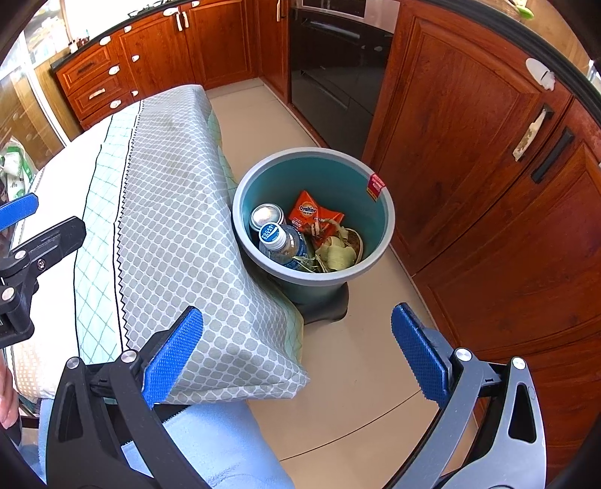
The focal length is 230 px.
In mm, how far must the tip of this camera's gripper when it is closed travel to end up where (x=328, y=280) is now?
131

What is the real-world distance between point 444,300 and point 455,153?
1.180ft

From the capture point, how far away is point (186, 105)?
35.1 cm

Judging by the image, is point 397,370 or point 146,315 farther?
point 397,370

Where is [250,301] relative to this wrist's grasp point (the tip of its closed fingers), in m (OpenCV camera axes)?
(-0.044, 0.017, 0.077)

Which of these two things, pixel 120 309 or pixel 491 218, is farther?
pixel 491 218

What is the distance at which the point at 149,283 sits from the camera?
199 millimetres

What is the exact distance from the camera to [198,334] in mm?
103

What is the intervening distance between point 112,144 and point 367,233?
1.683 ft

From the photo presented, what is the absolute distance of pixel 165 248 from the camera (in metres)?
0.216

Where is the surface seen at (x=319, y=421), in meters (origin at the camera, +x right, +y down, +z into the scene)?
(0.061, 0.486, 0.496)

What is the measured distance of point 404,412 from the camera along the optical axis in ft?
1.610

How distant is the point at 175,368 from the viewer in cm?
7.6

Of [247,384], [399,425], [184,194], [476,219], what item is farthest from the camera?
[399,425]

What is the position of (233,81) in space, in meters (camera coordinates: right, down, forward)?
(-0.398, -1.011, 1.152)

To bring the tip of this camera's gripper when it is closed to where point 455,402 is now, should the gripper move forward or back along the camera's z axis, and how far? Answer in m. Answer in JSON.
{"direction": "back", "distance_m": 0.087}

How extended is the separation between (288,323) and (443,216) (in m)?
0.380

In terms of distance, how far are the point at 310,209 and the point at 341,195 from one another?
0.063 meters

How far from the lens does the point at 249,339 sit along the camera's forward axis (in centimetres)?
18.1

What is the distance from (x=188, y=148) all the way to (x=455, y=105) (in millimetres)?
437

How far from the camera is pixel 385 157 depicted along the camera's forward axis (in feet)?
1.746

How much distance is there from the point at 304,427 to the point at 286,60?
1.331 metres

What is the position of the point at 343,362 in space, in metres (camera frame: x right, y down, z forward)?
(0.129, 0.329, 0.571)

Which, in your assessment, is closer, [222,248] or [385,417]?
[222,248]

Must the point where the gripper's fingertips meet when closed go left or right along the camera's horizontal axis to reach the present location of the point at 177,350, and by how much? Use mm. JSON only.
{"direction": "left", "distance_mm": 51}

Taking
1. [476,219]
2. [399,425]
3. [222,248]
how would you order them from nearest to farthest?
[222,248], [476,219], [399,425]

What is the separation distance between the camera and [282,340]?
0.262 meters
